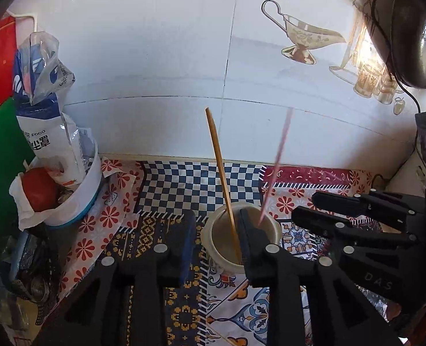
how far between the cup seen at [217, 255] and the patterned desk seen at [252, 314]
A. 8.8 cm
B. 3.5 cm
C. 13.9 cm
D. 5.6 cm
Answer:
C
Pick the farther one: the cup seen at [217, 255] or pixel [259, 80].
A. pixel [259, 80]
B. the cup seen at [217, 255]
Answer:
A
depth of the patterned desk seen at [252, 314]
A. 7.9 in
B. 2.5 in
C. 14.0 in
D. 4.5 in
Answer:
A
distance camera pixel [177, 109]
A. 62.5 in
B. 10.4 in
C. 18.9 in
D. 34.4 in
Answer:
B
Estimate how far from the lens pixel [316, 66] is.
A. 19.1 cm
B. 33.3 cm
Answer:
A
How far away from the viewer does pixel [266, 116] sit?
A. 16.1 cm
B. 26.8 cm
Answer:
B
